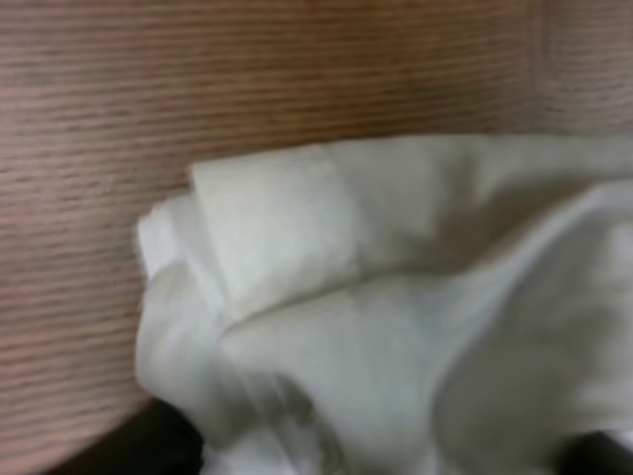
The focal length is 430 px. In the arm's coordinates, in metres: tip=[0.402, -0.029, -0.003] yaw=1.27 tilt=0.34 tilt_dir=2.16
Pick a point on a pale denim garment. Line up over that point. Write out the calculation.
Pale denim garment: pixel (439, 301)
Where the gripper would land: (359, 389)
Offset right in the picture ≈ 0.018 m
Offset up in the picture ≈ 0.019 m
Picture right, in the arm's axes = (cos(yaw), sin(yaw)) = (cos(1.27), sin(1.27)) = (0.296, 0.955)
Picture up, in the arm's axes = (-sin(yaw), cos(yaw)) = (-0.955, 0.296)
Move = offset right × picture right + offset up × picture up = 0.018 × (0.296, 0.955) + 0.019 × (-0.955, 0.296) = (-0.013, 0.023) m
Target = tip + move = (0.402, -0.029) + (-0.013, 0.023) = (0.389, -0.006) m
Length of the move = √((-0.013)² + 0.023²) = 0.026 m
Lined up already (within 0.02 m)? 0.026 ≥ 0.02, so no
